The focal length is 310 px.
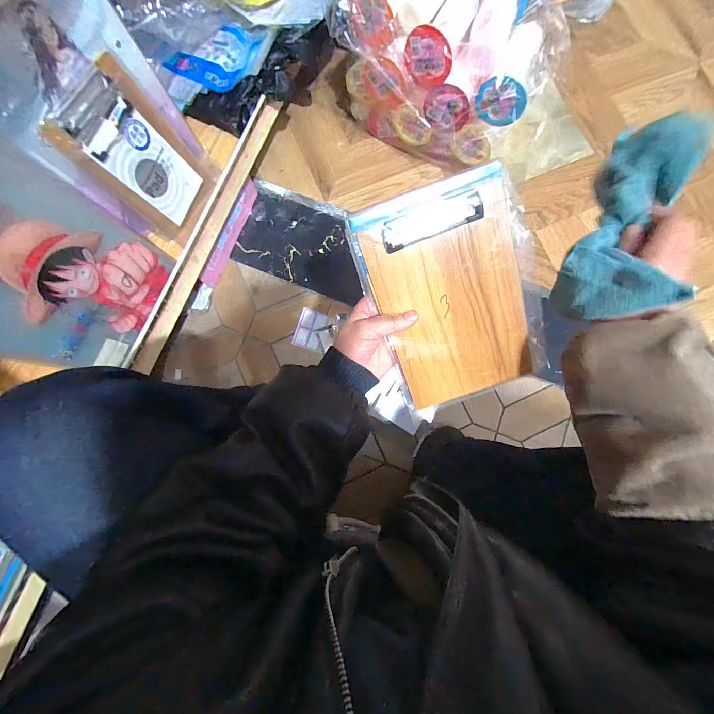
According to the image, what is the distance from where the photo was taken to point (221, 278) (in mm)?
683

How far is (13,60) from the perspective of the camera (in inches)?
13.13

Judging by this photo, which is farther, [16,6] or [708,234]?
[708,234]

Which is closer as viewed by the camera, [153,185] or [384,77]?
[153,185]

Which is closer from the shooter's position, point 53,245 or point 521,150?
point 53,245

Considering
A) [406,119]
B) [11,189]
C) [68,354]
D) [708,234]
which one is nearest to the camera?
[11,189]

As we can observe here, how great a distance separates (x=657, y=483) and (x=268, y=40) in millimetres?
829

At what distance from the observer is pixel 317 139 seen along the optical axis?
0.736 meters

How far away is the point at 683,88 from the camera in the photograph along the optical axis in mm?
791

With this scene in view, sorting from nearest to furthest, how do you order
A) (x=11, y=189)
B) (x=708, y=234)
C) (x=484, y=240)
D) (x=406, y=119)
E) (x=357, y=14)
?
1. (x=484, y=240)
2. (x=11, y=189)
3. (x=357, y=14)
4. (x=406, y=119)
5. (x=708, y=234)

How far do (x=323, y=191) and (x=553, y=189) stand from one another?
0.569 meters

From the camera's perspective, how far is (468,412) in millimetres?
689

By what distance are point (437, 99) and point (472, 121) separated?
0.081 m

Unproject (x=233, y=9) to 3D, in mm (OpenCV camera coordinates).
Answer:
(-215, -609, 548)

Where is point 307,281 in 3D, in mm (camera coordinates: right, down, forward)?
(-113, -171, 709)

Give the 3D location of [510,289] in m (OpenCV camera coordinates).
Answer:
(0.162, -0.072, 0.330)

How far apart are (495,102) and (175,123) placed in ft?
1.806

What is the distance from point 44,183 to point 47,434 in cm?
34.1

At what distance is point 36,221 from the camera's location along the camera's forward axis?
1.227ft

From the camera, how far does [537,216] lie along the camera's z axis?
0.763 m

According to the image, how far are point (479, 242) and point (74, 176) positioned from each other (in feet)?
1.743

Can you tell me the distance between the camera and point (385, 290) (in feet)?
1.071

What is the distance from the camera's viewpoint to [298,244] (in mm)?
715
